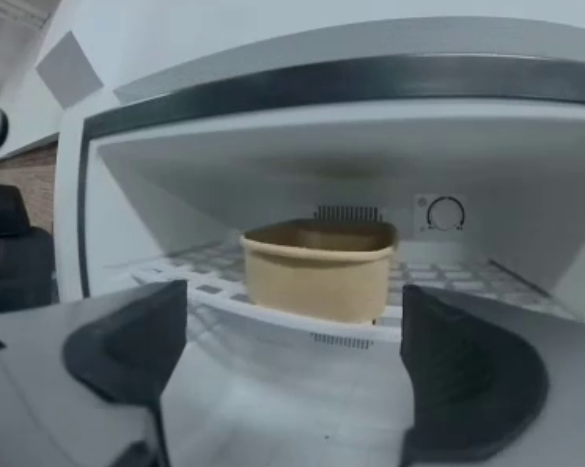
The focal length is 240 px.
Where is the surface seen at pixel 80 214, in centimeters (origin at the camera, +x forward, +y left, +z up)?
(17.4, 19.0, 0.7)

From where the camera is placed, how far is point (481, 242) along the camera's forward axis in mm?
250

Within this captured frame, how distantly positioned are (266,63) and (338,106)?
506 mm

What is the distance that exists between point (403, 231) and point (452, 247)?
0.065 meters

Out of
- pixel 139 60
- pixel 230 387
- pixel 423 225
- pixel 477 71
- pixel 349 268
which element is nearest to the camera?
pixel 477 71

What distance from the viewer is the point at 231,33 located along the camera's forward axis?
0.387m

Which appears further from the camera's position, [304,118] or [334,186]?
[334,186]

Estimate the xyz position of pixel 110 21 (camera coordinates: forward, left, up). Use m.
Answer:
(0.448, 0.596, 0.629)

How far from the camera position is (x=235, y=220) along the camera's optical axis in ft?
1.193

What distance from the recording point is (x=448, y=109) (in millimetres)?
77

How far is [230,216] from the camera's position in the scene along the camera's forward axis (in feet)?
1.185

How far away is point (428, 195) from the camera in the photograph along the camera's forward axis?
263 mm

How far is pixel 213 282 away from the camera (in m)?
0.212

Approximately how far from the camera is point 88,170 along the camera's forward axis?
16.5 cm

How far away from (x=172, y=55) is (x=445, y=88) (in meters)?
0.650

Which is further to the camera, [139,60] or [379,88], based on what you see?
[139,60]

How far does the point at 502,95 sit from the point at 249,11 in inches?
21.38

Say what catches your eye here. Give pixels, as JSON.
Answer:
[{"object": "container", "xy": [316, 268]}, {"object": "shelf", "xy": [486, 279]}]
